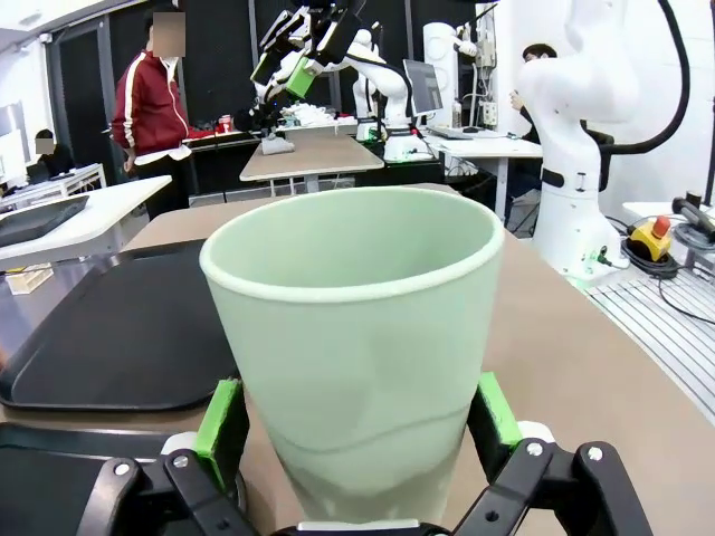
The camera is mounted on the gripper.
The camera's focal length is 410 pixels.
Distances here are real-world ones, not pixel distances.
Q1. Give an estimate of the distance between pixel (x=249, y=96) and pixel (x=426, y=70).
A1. Roughly 2.30 meters

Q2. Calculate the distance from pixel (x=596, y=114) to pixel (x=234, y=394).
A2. Roughly 0.69 meters

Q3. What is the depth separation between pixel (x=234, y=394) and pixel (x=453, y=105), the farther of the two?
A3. Roughly 2.48 meters

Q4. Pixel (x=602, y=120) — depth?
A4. Roughly 0.56 meters

